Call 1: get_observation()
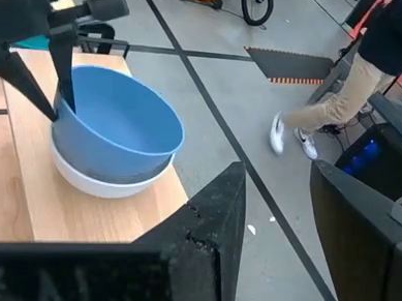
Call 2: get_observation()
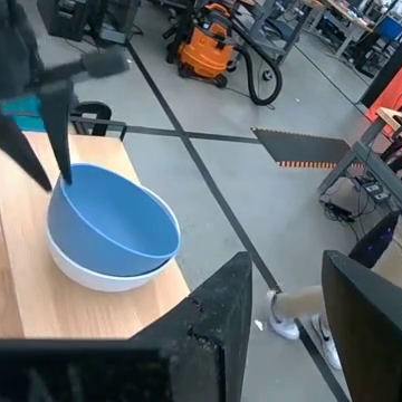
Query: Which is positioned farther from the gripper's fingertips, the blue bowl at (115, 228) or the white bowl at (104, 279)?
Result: blue bowl
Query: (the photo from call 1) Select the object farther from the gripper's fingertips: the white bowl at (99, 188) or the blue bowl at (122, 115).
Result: blue bowl
